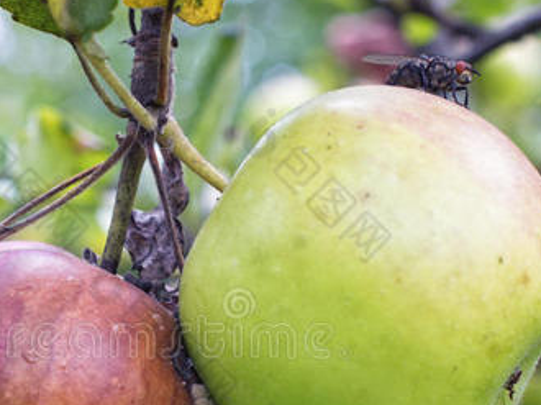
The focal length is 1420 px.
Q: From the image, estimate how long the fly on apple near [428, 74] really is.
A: About 0.017 m
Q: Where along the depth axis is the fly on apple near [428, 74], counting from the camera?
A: About 0.231 m
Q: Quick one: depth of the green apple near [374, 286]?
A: About 0.197 m
